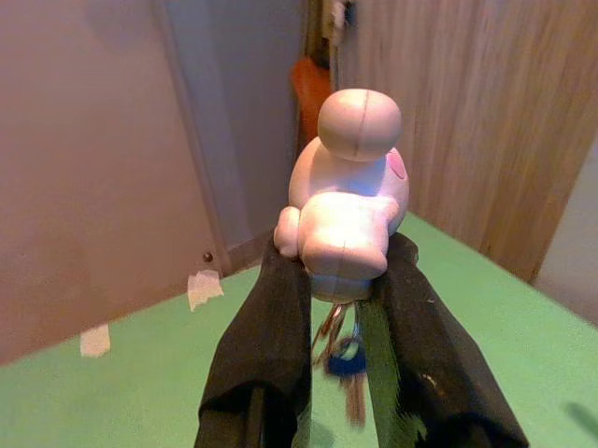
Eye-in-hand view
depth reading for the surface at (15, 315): 828 mm.
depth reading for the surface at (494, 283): 479 mm.
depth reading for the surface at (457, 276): 498 mm.
